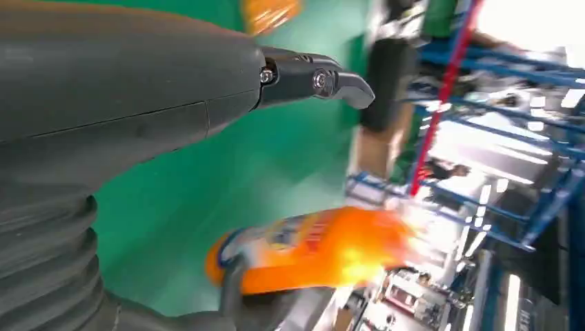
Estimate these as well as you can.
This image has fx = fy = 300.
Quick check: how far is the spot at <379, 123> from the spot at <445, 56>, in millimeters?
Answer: About 1935 millimeters apart.
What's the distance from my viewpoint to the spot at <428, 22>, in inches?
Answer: The spot at <428, 22> sits about 90.3 inches away.
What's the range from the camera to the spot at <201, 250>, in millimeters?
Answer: Roughly 504 millimeters.
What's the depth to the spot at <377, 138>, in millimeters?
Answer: Depth: 1047 millimeters.
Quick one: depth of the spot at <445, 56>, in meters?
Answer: The camera is 2.422 meters from the spot at <445, 56>.
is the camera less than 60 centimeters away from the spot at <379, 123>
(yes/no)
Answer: no
